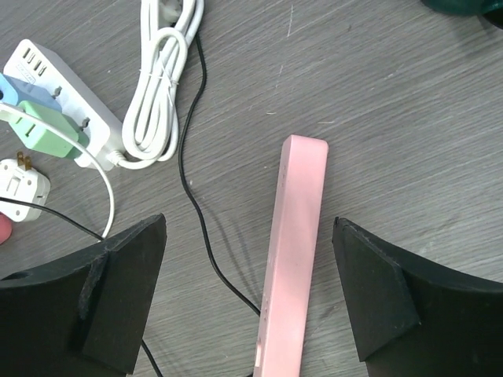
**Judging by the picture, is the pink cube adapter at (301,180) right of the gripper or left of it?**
right

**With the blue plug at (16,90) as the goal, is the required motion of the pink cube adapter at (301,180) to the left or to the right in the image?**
left

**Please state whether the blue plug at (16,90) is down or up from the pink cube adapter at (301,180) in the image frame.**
up

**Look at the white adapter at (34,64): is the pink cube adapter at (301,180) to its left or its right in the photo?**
right

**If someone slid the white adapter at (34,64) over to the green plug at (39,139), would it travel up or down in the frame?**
down

